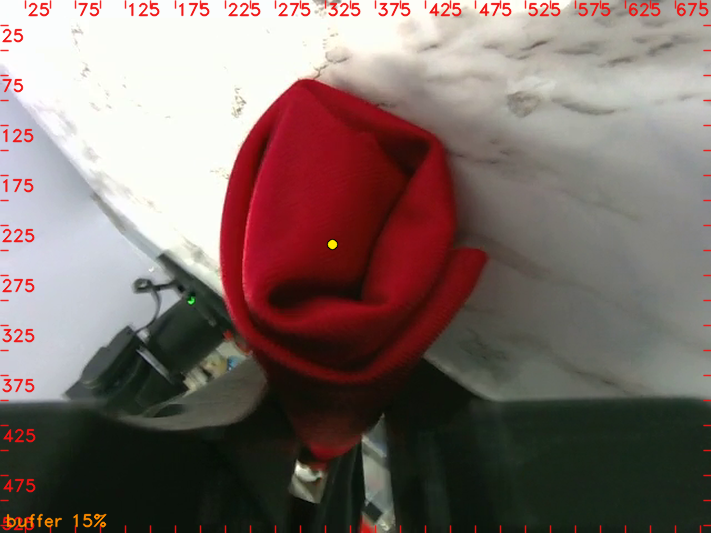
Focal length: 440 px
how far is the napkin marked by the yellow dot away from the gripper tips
7.6 cm
